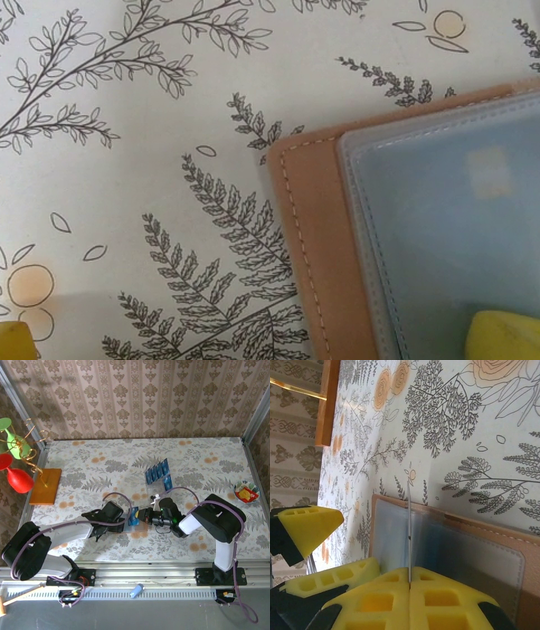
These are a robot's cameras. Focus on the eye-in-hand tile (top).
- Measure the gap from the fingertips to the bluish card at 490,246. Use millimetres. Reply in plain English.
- The Euclidean distance from the gripper fingertips to the bluish card at 490,246 is 57 mm.
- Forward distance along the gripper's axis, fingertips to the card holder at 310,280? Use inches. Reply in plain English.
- Projected onto the approach axis, the distance from the fingertips to the card holder at 310,280 comes to 0.6 in.
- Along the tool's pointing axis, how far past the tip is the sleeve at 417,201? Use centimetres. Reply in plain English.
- Moving straight along its axis, the tool tip reaches the level of the sleeve at 417,201 after 1.6 cm.
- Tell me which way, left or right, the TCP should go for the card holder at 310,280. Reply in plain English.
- The card holder at 310,280 is positioned to the gripper's right.
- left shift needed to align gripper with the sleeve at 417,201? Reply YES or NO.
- NO
